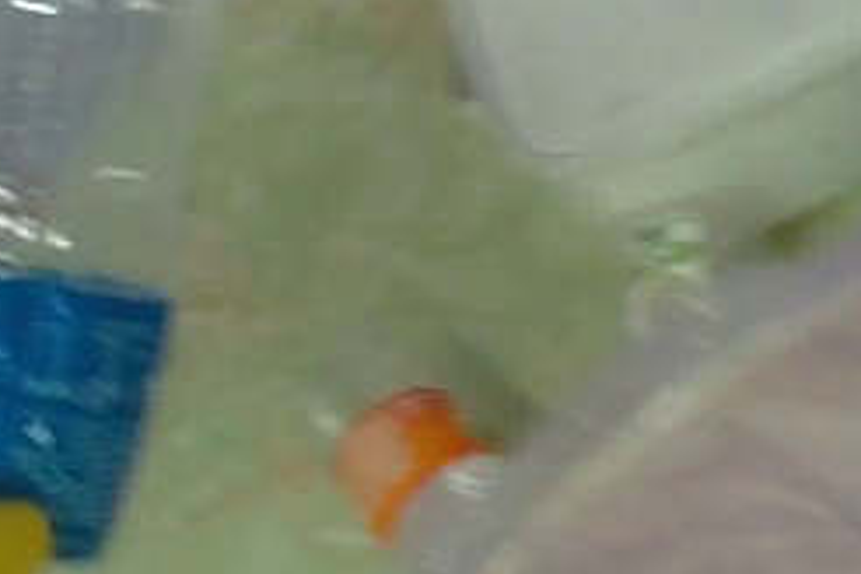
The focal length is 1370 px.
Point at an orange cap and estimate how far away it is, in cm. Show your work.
Location: (400, 453)
Opposite edges: (351, 497), (453, 406)
Size in pixels = sqrt((453 - 351)^2 + (497 - 406)^2) = 137 px
Physical size: about 5.0 cm
Distance = focal length * physical size / size in pixels = 1370 * 5.0 / 137 = 50.0 cm
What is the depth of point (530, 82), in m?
0.531
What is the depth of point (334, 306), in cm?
63.2
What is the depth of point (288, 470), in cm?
59.4
